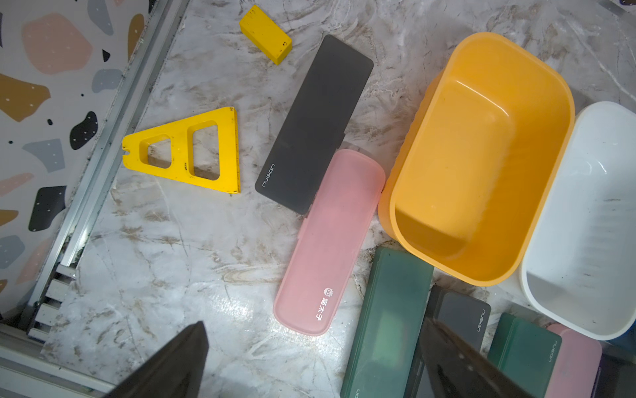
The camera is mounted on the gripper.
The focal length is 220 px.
[request] Looking at the gripper camera image, is the black case at (310, 137) wider than 1.7 in? True or false?
[reply] true
[request] Is the yellow triangle on the right-hand or left-hand side of the black case at (310, 137) in this picture?
[reply] left
[request] In the image, should the black case at (310, 137) move up or down to reach the yellow rectangular block at (259, 28)?
[reply] up
[request] vertically in the picture, does the yellow triangle go down or up to reach the yellow rectangular block at (259, 28)?
[reply] up
